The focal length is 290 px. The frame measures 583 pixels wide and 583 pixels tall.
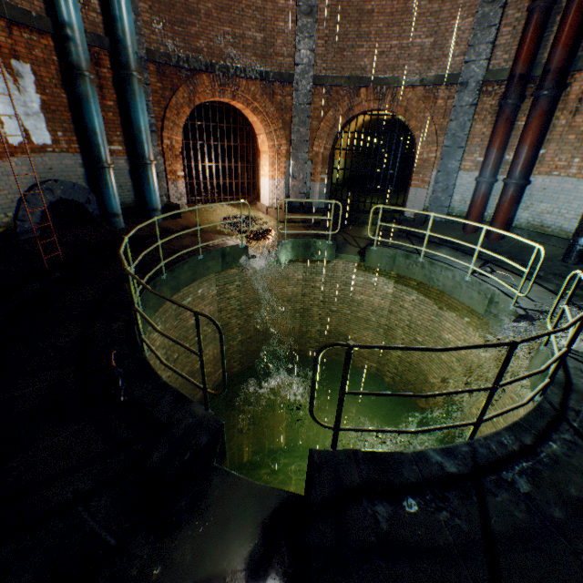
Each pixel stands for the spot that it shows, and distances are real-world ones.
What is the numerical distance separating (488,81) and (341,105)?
4533 mm

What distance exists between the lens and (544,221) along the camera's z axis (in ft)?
27.8

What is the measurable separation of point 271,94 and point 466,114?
6533mm

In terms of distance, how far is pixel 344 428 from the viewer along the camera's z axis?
2.76 metres

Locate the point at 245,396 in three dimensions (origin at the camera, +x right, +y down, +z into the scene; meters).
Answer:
(-1.86, 4.24, 11.76)

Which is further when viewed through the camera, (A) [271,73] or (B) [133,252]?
(A) [271,73]

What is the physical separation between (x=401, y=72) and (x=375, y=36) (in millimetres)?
1405

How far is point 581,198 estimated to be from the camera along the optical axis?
25.1 ft

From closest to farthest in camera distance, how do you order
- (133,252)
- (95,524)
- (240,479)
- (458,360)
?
1. (95,524)
2. (240,479)
3. (133,252)
4. (458,360)

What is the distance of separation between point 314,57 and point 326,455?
12.1 metres

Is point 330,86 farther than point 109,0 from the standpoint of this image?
Yes

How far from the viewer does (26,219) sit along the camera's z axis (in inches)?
262

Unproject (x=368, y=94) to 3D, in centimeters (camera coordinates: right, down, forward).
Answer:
(273, -698, 1032)

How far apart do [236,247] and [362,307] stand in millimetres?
4874

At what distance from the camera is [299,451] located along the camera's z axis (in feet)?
45.9

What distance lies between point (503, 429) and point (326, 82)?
37.7 ft

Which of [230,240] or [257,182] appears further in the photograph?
[257,182]

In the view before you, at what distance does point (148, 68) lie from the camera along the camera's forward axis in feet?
27.8

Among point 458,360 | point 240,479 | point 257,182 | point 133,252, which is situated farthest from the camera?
point 257,182

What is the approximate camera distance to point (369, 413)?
11906 mm

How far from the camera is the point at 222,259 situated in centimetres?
840

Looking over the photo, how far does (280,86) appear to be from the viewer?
34.1 feet

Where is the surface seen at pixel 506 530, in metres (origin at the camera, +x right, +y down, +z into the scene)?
(1.68, 1.87, 2.28)
